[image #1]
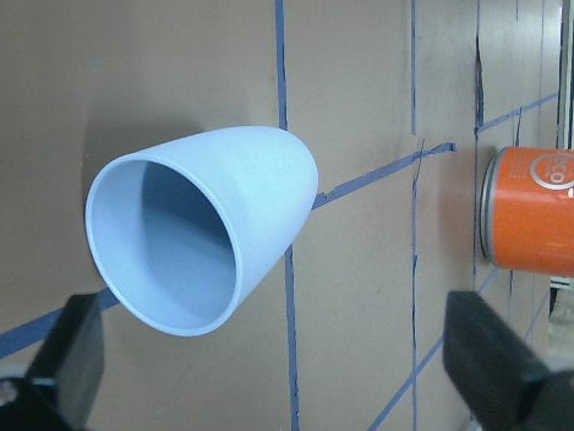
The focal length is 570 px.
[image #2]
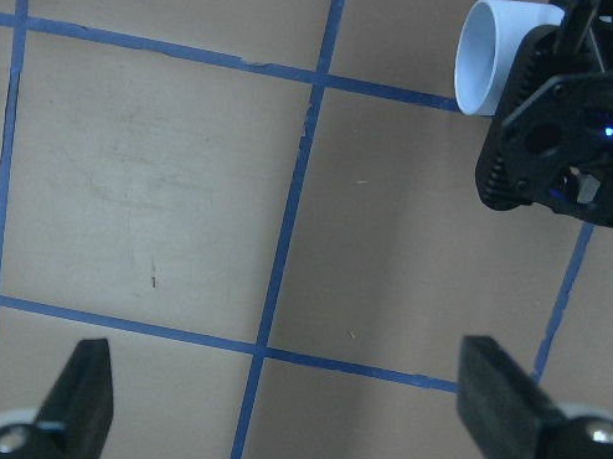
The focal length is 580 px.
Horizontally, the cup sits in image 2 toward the right.
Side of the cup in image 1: left.
